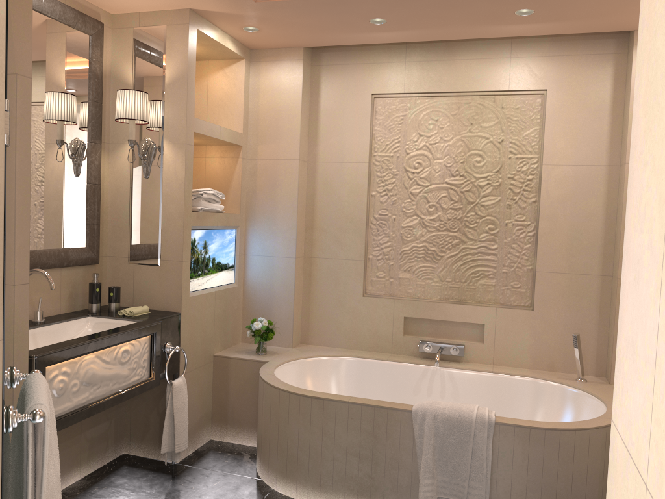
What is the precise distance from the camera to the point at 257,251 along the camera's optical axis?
3856 millimetres

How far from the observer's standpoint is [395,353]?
3757mm

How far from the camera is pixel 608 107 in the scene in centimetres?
333

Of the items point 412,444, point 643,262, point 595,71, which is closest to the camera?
point 643,262

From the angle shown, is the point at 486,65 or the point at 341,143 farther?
the point at 341,143

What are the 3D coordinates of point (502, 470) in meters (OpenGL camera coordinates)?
(0.76, -0.98, -2.56)

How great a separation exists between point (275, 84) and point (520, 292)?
2.04 metres

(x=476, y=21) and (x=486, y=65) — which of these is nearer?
(x=476, y=21)

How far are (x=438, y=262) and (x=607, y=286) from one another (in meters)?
0.99

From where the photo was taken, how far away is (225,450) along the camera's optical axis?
135 inches

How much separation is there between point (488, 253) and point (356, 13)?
63.8 inches

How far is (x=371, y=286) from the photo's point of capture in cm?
382

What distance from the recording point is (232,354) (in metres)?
3.58

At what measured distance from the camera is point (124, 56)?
322 centimetres

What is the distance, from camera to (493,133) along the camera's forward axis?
3.55 m

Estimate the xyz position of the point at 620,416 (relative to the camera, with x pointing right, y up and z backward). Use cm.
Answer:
(35, -20, -69)

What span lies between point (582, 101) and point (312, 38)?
164cm

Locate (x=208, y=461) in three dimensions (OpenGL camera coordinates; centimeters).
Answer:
(-70, -120, -326)

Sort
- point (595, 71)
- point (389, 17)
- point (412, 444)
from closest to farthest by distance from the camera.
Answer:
point (412, 444)
point (389, 17)
point (595, 71)

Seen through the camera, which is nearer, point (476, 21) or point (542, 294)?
point (476, 21)

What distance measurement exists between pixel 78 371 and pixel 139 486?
884 millimetres

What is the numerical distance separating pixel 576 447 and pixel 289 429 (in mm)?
1334

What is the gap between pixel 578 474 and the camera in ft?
8.31
